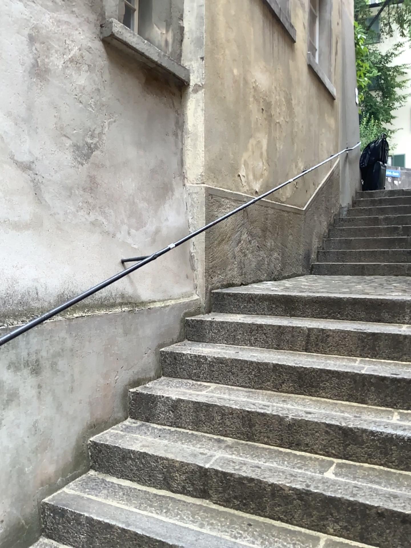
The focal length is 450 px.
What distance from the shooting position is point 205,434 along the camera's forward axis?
227cm

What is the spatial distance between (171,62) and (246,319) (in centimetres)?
185

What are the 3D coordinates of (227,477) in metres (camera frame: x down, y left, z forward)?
(0.88, -0.09, 1.91)

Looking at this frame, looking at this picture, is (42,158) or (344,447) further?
(42,158)

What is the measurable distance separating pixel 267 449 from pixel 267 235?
97.3 inches

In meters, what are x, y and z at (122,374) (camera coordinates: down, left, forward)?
(0.58, 0.45, 2.47)

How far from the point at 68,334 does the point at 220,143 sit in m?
2.02

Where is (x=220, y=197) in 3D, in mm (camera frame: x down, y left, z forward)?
(-553, -123, 3539)

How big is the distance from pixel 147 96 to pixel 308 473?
7.89 ft

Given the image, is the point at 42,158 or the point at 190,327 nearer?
the point at 42,158

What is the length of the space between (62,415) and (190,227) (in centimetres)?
162

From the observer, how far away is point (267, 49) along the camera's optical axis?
4.37 m

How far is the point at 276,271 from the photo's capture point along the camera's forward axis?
4410mm

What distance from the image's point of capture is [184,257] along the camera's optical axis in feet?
10.3

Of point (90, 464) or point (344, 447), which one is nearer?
point (344, 447)

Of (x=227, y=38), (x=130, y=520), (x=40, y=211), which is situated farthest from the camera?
(x=227, y=38)

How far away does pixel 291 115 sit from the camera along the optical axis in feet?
16.3

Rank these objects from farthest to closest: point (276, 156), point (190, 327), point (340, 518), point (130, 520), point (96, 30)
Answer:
point (276, 156) → point (190, 327) → point (96, 30) → point (130, 520) → point (340, 518)

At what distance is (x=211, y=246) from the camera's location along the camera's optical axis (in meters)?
3.33

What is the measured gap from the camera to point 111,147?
104 inches

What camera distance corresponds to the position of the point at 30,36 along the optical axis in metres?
2.19

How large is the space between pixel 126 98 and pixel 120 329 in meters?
1.42

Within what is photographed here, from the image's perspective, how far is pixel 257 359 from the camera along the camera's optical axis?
2.52 metres
